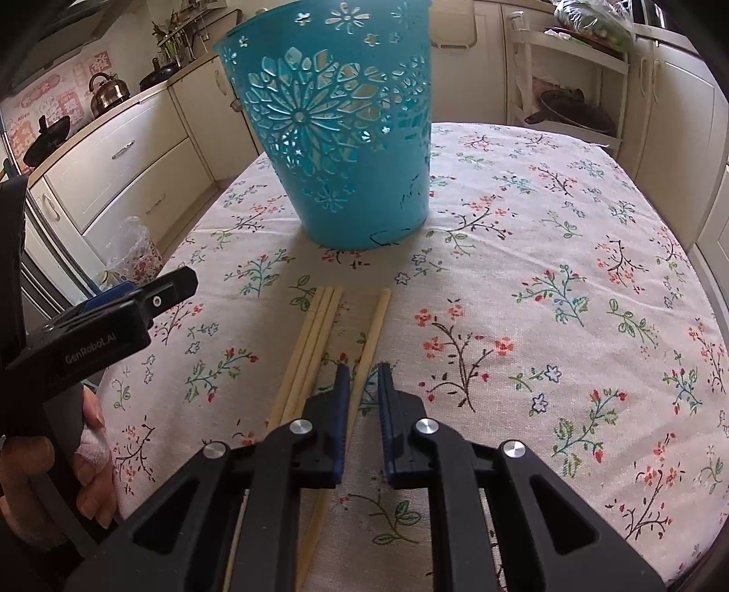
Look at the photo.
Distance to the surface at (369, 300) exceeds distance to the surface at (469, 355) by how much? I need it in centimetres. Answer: 3.3 cm
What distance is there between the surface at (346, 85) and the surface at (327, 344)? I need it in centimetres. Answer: 13.0 cm
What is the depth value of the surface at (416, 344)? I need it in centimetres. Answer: 13.8 cm
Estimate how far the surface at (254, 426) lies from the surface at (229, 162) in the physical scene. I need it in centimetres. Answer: 150.0 cm
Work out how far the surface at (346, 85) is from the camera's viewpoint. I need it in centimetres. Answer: 9.8 cm
